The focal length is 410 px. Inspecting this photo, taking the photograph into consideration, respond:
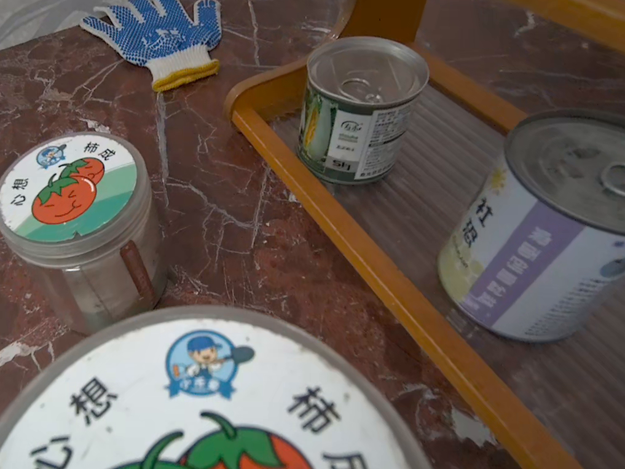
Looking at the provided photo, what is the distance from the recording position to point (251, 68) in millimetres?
428

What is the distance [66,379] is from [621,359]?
29.4 cm

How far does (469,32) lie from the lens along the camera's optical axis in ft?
1.61

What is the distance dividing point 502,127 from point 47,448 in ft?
1.25

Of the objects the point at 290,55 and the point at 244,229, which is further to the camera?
the point at 290,55

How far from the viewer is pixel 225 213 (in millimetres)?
309

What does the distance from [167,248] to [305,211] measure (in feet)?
0.35

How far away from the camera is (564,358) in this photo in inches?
10.84

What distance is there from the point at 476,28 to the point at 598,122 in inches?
11.64

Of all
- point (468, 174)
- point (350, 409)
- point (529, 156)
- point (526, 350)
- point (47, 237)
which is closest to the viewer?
point (350, 409)

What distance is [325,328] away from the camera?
0.26 m

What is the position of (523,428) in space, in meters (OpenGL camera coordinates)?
(0.091, -0.083, -0.223)

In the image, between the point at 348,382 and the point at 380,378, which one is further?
the point at 380,378

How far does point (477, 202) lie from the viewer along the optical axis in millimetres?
244

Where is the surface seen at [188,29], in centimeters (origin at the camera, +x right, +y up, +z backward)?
(-14.2, 22.0, -45.9)

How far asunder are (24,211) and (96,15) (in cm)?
40.5

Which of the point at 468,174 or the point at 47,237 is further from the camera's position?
the point at 468,174

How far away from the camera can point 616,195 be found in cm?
21.5

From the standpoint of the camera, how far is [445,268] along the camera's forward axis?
0.891 feet

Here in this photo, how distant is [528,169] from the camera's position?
0.720 ft

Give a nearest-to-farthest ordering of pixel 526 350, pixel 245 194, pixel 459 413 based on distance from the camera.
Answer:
pixel 459 413 → pixel 526 350 → pixel 245 194

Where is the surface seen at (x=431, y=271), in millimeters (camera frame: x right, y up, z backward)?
(70, -22, -297)

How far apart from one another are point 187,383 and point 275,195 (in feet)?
0.82
